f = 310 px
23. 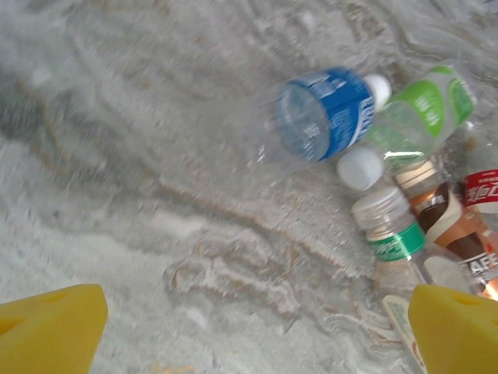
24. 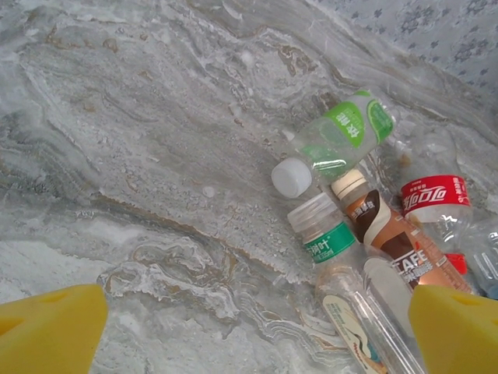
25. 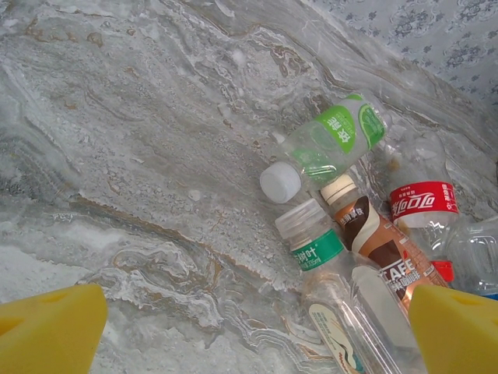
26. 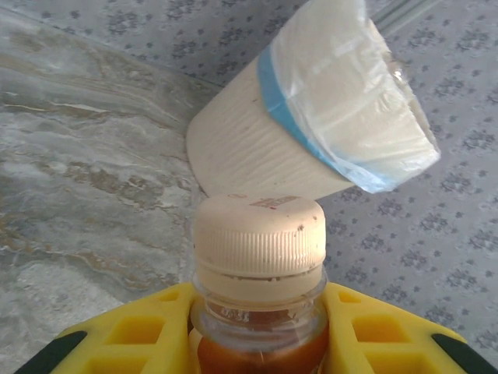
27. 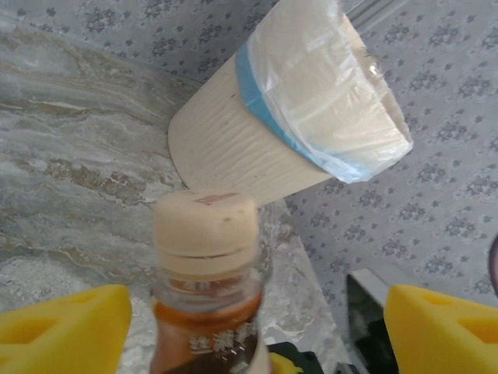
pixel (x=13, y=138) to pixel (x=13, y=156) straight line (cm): 2
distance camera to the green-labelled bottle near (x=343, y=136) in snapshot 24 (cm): 27
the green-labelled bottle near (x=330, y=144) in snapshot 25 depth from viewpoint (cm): 26
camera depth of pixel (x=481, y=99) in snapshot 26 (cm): 55
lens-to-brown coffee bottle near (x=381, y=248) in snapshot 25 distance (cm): 26
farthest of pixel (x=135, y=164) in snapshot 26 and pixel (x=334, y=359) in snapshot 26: pixel (x=135, y=164) in snapshot 26
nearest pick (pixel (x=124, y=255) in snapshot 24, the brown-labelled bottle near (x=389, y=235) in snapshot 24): pixel (x=124, y=255) in snapshot 24
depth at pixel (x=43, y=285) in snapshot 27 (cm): 28
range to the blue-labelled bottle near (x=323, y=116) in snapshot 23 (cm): 20
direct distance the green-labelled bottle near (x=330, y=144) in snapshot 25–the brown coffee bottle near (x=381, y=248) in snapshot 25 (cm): 10
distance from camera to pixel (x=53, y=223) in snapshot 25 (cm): 21
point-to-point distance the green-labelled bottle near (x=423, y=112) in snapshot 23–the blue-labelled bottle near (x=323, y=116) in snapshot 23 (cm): 10
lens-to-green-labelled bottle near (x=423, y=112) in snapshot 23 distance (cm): 24
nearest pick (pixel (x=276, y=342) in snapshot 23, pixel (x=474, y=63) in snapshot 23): pixel (x=276, y=342) in snapshot 23
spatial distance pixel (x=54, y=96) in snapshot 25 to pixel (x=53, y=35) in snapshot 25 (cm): 6
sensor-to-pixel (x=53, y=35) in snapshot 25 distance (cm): 26
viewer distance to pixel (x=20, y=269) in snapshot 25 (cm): 19
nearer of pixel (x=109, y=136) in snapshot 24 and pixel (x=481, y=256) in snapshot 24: pixel (x=109, y=136) in snapshot 24
